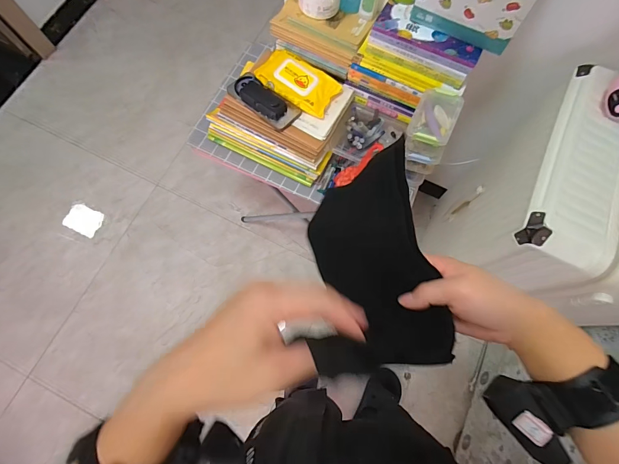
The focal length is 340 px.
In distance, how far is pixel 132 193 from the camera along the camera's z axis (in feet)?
4.326

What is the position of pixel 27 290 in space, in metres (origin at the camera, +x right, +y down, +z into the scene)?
(-1.046, 0.216, 1.260)

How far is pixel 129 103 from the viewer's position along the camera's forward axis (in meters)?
1.475

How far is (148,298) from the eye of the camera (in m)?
1.241

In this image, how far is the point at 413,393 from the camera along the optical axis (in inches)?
46.77

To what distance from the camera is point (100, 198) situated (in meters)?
1.308

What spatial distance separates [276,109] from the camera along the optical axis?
763 mm

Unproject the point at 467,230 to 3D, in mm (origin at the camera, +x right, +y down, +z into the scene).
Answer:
(364, -3, 784)

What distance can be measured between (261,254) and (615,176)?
3.272 ft

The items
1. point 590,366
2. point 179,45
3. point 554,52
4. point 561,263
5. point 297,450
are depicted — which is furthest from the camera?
point 179,45

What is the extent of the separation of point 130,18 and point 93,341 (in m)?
1.420

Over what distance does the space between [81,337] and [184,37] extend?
1.368m

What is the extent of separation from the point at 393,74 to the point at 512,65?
310mm

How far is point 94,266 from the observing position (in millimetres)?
1282

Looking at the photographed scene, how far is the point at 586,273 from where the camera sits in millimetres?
533

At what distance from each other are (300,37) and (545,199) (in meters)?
0.614

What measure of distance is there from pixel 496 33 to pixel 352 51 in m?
0.278

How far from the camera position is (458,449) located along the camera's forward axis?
1052 mm

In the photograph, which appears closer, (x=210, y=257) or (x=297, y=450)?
(x=297, y=450)

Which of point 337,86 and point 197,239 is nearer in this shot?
point 337,86

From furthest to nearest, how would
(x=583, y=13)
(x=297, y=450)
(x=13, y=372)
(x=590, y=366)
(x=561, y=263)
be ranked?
1. (x=13, y=372)
2. (x=583, y=13)
3. (x=561, y=263)
4. (x=297, y=450)
5. (x=590, y=366)

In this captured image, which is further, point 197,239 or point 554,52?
point 197,239

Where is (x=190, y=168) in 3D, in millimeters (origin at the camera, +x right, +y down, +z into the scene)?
(-476, -255, 1361)
